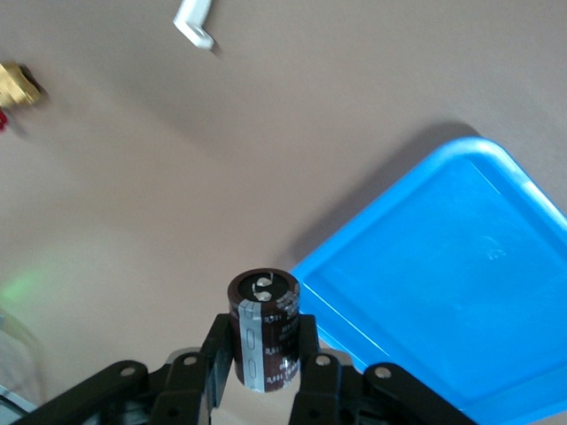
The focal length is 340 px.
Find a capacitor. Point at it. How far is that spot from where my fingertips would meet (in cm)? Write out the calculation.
Where the fingertips would meet: at (264, 346), depth ≈ 16.4 cm
Capacitor: at (262, 294), depth ≈ 13.6 cm
Ahead = object depth - fingertip depth = 13.6 - 16.4 = -2.8 cm
Right of the fingertips ≈ 0.1 cm
Down from the fingertips ≈ -3.1 cm
Total distance = √(ahead² + right² + down²) = √((-2.8)² + 0.1² + (-3.1)²) = 4.2 cm
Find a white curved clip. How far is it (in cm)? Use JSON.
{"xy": [191, 15], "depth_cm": 27.8}
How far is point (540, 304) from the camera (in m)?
0.358
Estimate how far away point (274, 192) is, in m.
0.358
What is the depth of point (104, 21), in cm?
31.2
